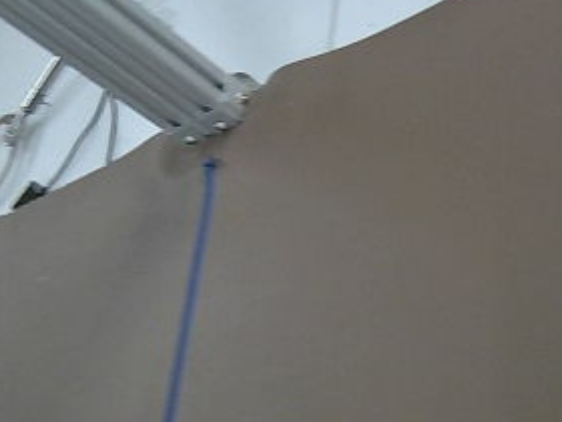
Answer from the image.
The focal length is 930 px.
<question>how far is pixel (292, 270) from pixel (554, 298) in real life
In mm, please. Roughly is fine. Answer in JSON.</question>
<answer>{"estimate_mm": 186}</answer>
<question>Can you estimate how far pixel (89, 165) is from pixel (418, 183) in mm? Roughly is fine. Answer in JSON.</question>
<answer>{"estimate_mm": 592}</answer>
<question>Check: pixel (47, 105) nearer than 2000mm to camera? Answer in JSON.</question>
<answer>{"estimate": true}</answer>
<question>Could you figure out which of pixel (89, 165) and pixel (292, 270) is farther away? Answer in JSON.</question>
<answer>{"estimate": "pixel (89, 165)"}</answer>
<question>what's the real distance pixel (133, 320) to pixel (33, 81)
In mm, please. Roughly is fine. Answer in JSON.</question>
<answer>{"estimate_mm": 675}</answer>
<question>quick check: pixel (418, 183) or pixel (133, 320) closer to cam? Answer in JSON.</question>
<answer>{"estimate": "pixel (418, 183)"}</answer>
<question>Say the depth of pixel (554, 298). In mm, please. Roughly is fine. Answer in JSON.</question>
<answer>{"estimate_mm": 448}</answer>
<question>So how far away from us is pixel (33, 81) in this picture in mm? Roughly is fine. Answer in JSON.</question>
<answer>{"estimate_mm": 1259}</answer>
